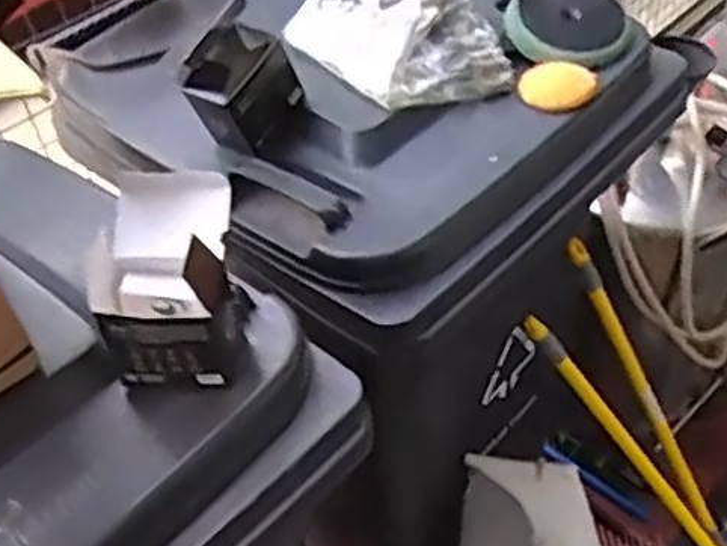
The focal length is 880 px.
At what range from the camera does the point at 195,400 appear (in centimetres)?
69.8

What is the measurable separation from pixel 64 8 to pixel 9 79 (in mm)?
922

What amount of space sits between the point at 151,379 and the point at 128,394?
3.1cm

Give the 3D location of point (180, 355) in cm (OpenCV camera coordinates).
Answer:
(-14.3, 6.4, 68.1)

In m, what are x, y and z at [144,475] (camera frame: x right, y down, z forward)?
(-0.169, 0.156, 0.668)

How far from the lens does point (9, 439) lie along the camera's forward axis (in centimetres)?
69.5

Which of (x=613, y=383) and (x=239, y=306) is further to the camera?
(x=613, y=383)

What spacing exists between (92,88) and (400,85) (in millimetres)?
388

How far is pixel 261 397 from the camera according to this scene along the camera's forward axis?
0.707m

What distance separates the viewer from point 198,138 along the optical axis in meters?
0.971

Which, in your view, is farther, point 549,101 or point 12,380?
point 549,101

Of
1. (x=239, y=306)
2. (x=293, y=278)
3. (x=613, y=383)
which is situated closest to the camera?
(x=239, y=306)

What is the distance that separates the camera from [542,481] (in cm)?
121.8

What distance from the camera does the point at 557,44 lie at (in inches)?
40.95

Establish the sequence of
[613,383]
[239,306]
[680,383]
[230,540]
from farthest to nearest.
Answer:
[680,383] → [613,383] → [239,306] → [230,540]

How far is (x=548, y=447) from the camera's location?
173.3cm

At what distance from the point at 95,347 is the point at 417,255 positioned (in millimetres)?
315

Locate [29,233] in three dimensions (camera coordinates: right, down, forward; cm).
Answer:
(-34.5, -4.1, 91.1)

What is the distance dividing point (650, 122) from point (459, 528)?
0.672 m

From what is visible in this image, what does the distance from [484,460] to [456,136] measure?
1.624 feet

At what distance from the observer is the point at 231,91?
2.885ft

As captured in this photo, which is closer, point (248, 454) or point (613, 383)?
point (248, 454)

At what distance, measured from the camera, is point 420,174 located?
91.9 cm
